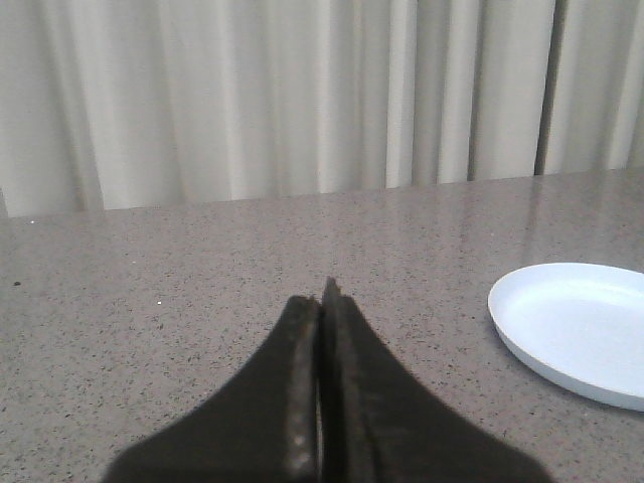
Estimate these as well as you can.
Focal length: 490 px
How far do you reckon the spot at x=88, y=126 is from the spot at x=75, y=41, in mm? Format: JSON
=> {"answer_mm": 110}
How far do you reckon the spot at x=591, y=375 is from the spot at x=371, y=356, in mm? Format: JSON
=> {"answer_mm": 333}
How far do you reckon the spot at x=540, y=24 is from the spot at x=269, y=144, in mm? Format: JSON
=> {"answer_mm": 430}
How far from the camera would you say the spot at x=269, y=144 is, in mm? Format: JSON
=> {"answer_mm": 736}
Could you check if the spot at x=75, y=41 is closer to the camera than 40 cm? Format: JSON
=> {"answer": false}
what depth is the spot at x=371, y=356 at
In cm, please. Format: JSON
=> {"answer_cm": 8.8}
